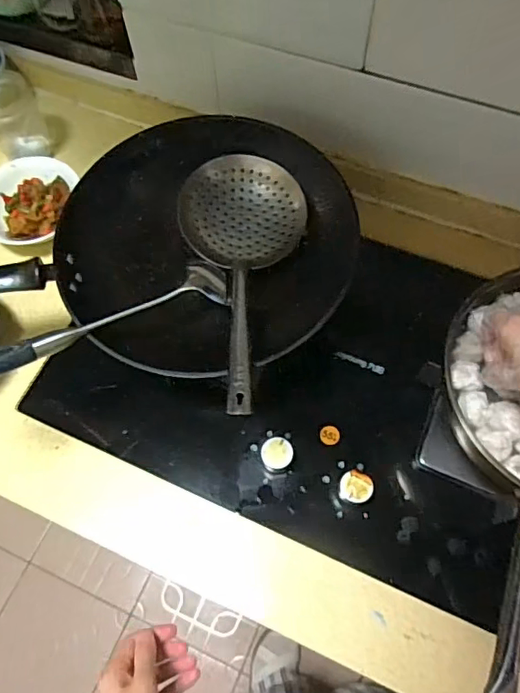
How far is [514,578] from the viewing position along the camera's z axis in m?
0.442

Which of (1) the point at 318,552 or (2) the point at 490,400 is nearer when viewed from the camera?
(2) the point at 490,400

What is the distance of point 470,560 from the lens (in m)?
0.597

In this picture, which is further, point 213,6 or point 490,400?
point 213,6

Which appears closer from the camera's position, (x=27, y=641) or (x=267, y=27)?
(x=267, y=27)

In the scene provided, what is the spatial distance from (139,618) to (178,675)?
92.1 centimetres

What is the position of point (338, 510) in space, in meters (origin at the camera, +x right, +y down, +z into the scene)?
(0.091, 0.190, 0.621)

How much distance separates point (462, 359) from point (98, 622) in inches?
47.46

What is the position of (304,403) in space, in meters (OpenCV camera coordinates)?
(0.056, 0.072, 0.671)

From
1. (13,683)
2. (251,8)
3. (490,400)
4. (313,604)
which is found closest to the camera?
(490,400)

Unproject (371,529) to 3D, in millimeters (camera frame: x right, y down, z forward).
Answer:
(128, 210, 616)

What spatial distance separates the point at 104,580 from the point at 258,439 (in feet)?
3.137

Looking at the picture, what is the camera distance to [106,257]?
0.607 meters

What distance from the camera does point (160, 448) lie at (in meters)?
0.653

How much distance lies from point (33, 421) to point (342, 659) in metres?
0.451

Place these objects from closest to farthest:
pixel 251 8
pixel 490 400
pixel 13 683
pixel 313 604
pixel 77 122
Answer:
pixel 490 400 → pixel 313 604 → pixel 251 8 → pixel 77 122 → pixel 13 683

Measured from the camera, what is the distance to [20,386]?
67.9 centimetres

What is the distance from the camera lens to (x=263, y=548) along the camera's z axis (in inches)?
24.63

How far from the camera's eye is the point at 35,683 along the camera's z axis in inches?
50.82

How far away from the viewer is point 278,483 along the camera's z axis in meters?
0.630

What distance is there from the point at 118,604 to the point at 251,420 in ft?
3.140

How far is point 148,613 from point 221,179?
113.3cm

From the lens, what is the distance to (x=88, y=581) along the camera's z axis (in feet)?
4.499
